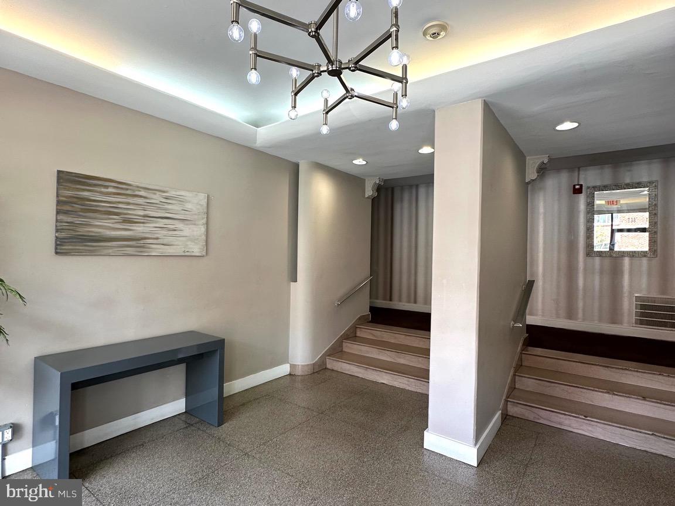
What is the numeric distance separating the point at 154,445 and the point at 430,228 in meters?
5.32

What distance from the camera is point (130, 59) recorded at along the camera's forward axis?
2.72m

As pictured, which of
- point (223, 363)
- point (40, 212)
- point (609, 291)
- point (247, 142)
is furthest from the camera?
point (609, 291)

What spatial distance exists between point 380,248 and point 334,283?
265cm

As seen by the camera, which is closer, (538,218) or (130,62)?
(130,62)

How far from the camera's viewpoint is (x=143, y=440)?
2.86 metres

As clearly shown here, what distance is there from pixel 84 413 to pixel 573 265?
6.04m

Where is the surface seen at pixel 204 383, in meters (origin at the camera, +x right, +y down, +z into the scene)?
(-1.15, 1.13, 3.17)

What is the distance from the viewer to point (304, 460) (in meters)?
2.62

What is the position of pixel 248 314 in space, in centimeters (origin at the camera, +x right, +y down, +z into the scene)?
(-97, 67, 398)

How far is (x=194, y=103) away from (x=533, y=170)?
342 cm

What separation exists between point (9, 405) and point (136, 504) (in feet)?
3.65

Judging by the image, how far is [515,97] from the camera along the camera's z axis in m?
2.54

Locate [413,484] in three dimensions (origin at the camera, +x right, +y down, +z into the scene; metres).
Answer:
(0.49, 1.51, 2.38)

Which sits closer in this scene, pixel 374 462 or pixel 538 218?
pixel 374 462

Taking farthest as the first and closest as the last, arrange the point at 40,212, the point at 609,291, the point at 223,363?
the point at 609,291
the point at 223,363
the point at 40,212

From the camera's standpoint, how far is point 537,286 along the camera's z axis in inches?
223

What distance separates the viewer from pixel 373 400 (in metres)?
3.73

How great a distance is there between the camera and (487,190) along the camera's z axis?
8.95 feet

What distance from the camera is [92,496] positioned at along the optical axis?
2.20 meters

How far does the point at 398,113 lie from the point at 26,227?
9.14ft

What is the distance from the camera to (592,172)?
527 centimetres

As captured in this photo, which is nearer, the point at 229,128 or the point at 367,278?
the point at 229,128
